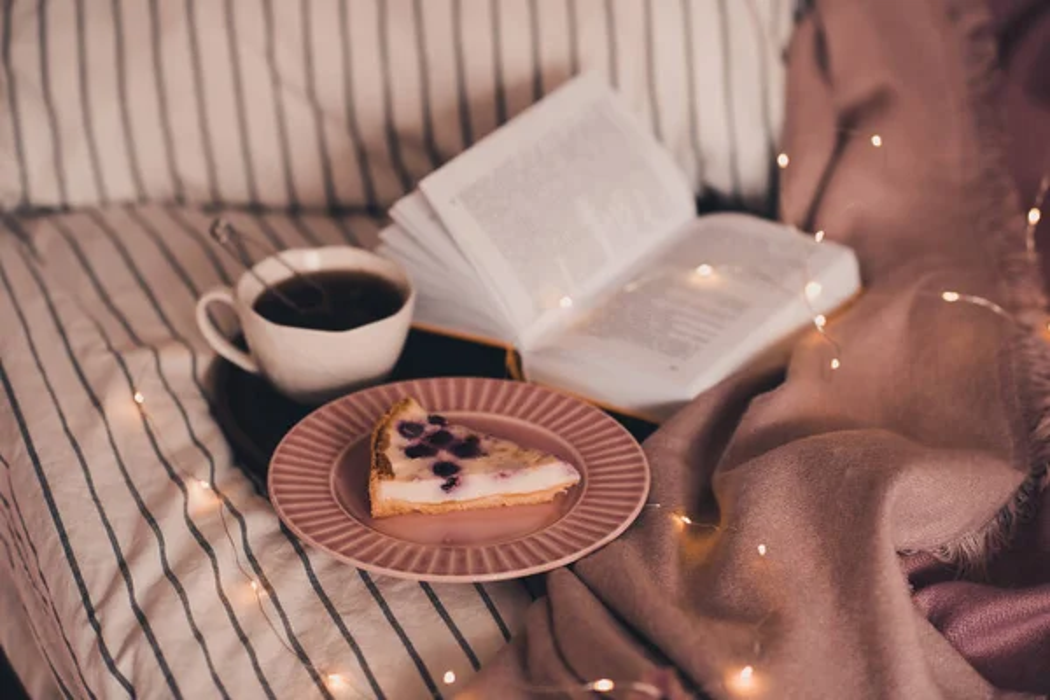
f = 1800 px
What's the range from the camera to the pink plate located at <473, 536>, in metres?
It's 0.903 metres away.
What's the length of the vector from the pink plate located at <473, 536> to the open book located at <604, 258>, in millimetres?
Roughly 257 millimetres.
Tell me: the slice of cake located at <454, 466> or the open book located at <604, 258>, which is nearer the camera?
Closer: the slice of cake
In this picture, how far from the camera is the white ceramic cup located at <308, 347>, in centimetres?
Roughly 97.1 centimetres from the viewpoint.
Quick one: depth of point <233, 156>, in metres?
It's about 1.198 metres away.
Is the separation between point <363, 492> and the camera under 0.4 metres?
No
